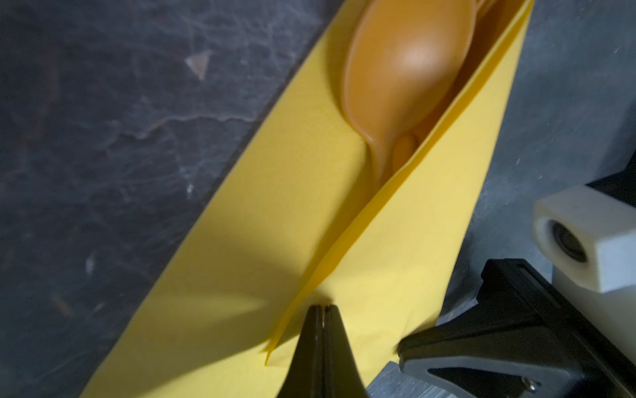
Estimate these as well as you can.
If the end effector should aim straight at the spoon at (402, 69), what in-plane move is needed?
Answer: 0.024 m right, 0.089 m up
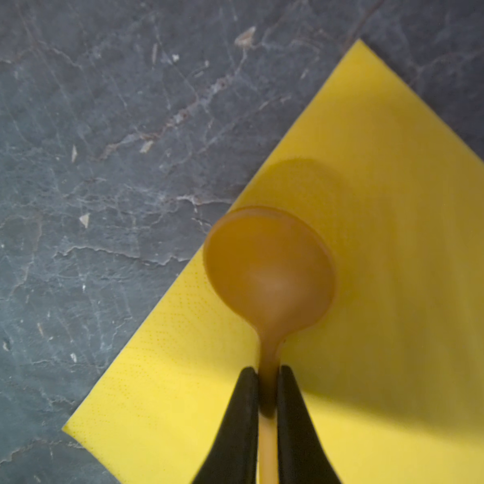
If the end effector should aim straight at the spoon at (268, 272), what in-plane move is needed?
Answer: 0.001 m right, 0.039 m up
